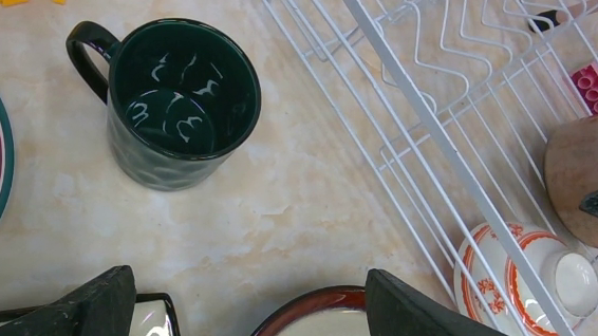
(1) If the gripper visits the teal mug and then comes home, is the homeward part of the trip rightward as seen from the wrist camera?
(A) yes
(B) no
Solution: A
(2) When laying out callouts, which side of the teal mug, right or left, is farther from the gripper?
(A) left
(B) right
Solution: A
